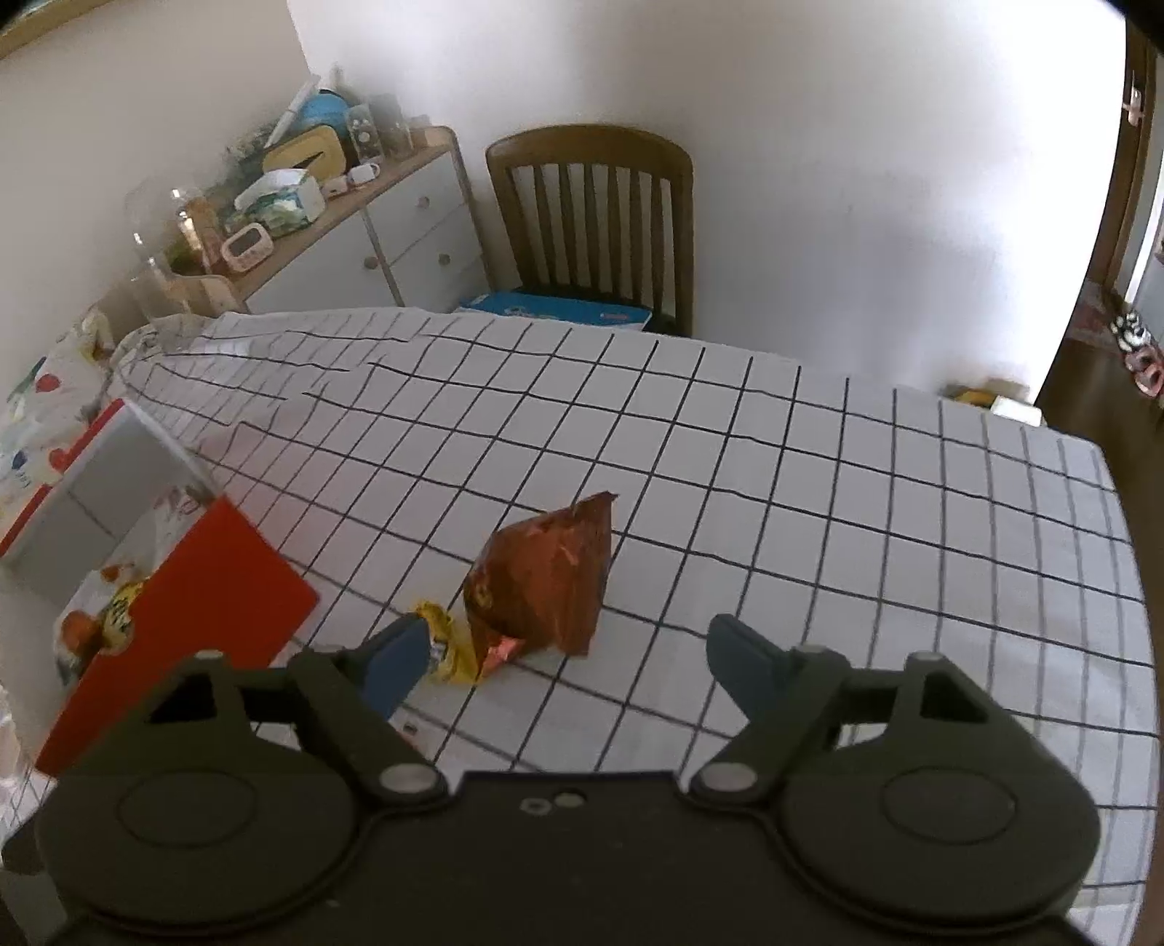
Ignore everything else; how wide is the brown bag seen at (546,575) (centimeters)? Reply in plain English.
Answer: From the image, the width of the brown bag seen at (546,575) is estimated at 7 centimeters.
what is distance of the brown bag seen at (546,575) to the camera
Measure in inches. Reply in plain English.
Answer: Measured from the camera, the brown bag seen at (546,575) is 9 inches away.
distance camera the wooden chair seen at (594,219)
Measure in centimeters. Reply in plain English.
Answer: In camera coordinates, the wooden chair seen at (594,219) has a depth of 94 centimeters.
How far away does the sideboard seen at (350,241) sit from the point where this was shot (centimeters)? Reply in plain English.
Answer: The camera is separated from the sideboard seen at (350,241) by 77 centimeters.
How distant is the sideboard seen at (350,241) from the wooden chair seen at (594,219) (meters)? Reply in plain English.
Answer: The actual distance between the wooden chair seen at (594,219) and the sideboard seen at (350,241) is close to 0.46 meters.
